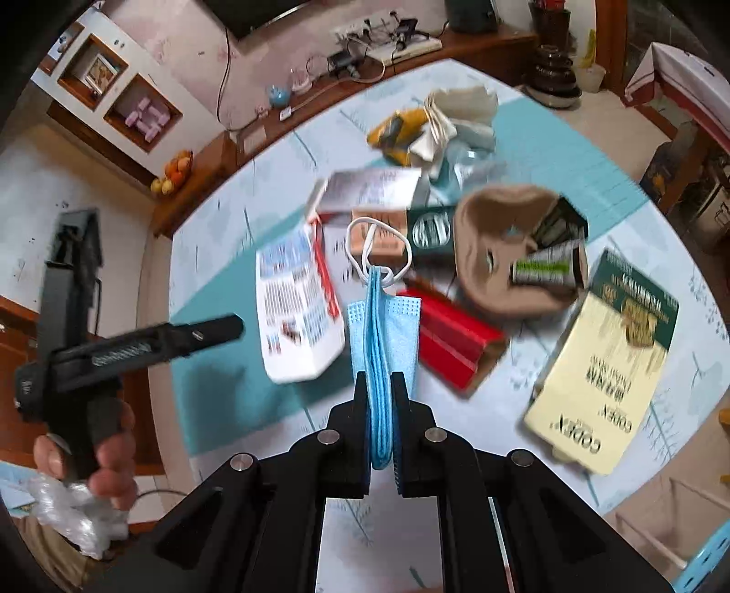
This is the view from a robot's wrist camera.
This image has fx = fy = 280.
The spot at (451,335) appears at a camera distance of 19 centimeters.
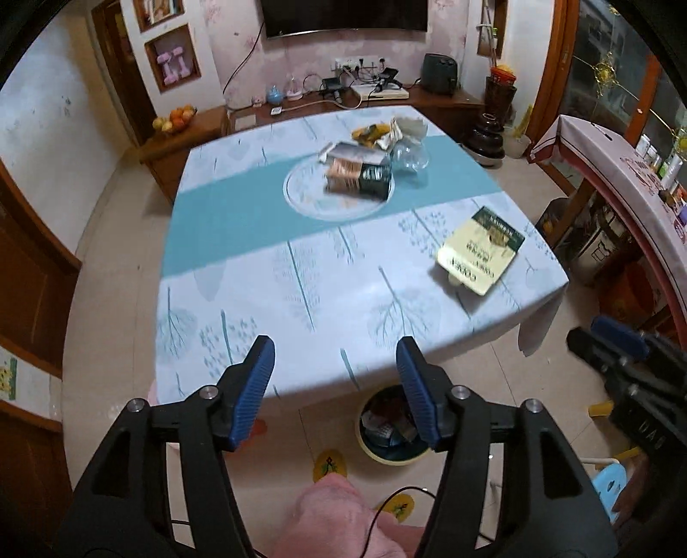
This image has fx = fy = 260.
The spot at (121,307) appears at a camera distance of 120 centimeters.
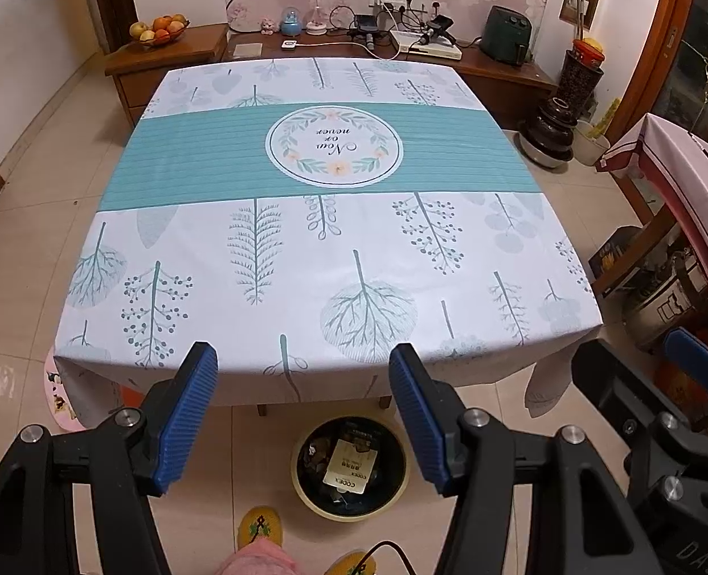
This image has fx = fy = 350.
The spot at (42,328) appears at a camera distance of 96 centimeters.
